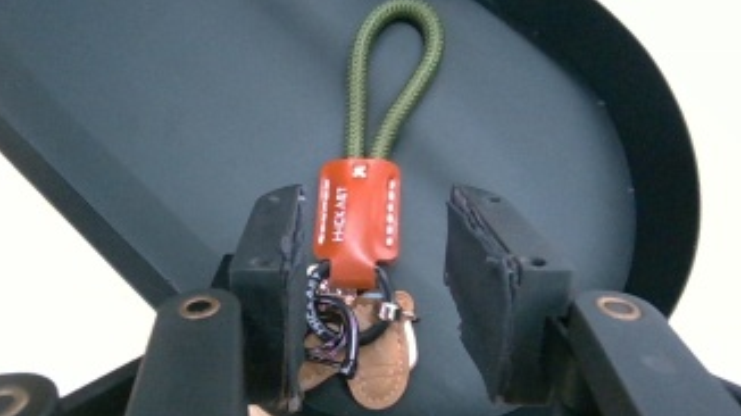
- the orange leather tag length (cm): 4
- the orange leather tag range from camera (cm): 15
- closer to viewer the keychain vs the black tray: keychain
